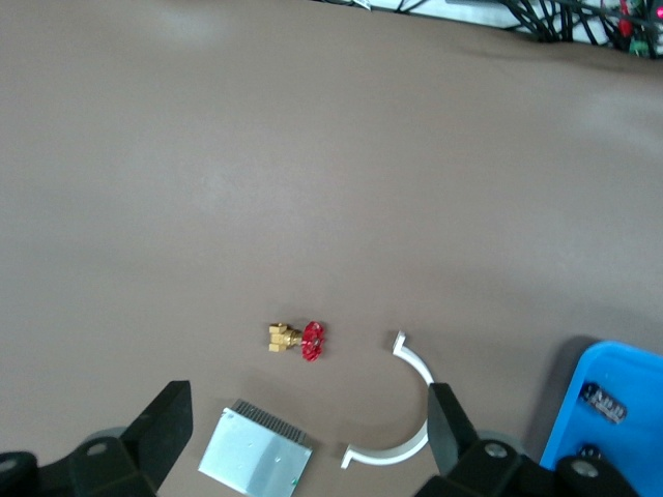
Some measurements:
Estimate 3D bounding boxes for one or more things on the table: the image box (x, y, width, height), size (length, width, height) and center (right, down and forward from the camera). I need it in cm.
- brass valve: [269, 323, 33, 29]; [4.1, 3.5, 2.5]; [-6.1, 12.0, 54.7] cm

